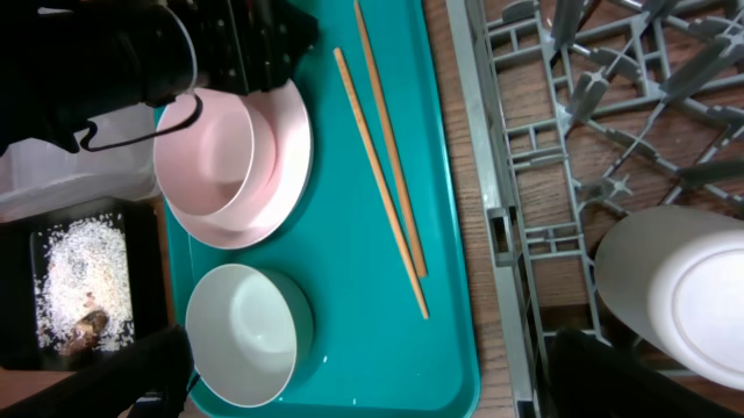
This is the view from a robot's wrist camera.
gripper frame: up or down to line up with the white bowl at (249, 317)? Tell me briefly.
It's down.
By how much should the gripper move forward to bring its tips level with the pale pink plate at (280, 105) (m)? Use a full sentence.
For the fingertips to be even with the pale pink plate at (280, 105), the arm must advance 0.270 meters.
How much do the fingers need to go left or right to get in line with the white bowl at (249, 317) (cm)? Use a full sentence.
The side offset from the fingertips to the white bowl at (249, 317) works out to 11.8 centimeters to the left.
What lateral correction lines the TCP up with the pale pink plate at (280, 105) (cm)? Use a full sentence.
Measured sideways from the fingers, the position of the pale pink plate at (280, 105) is 8.0 centimeters to the left.
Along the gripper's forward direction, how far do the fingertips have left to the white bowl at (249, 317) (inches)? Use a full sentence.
Along the tool axis, the white bowl at (249, 317) sits beyond the tool tip by 8.5 inches.
